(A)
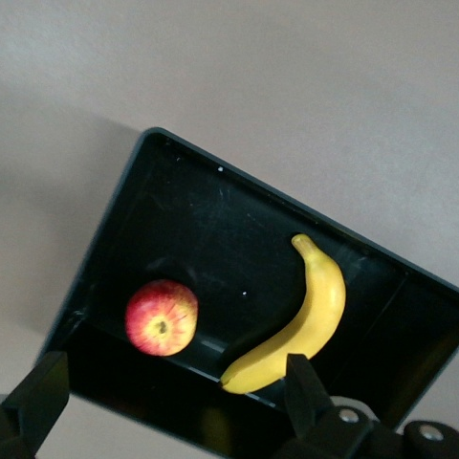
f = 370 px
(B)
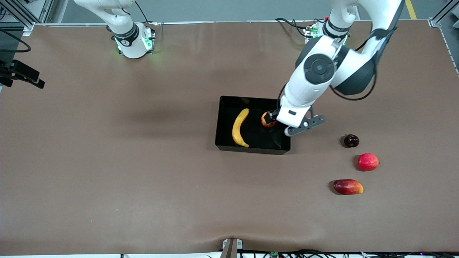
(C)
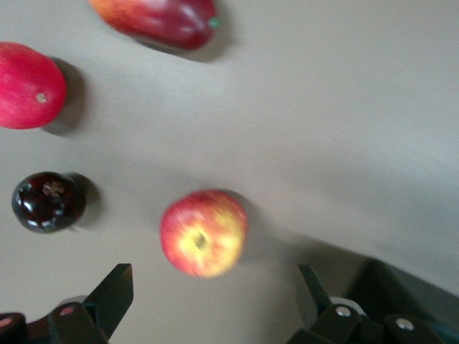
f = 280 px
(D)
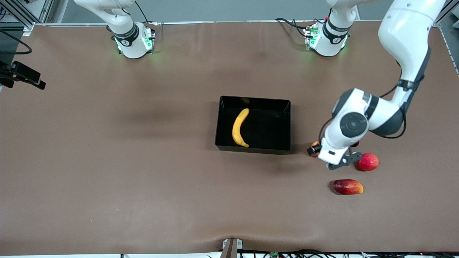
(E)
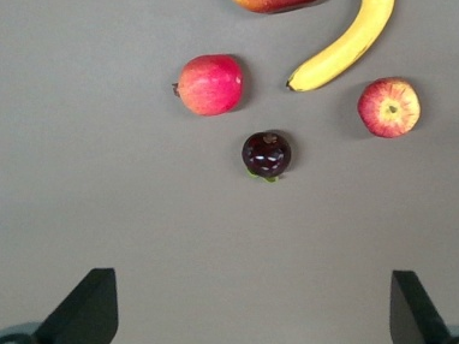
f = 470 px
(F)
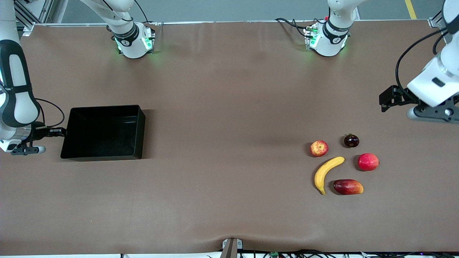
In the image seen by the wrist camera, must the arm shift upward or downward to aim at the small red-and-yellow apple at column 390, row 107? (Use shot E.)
Up.
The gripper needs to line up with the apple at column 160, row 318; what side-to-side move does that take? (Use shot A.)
Left: 0.026 m.
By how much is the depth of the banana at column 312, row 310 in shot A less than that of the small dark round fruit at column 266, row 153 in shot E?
0.196 m.
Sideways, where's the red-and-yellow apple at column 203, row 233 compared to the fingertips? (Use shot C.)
Left: 0.011 m.
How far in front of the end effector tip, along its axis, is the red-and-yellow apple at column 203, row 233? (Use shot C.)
0.053 m.
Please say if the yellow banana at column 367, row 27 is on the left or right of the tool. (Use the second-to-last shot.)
Right.
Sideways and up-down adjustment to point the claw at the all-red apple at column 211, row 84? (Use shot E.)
Left: 0.075 m and up: 0.067 m.
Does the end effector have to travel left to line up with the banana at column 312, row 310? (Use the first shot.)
Nope.
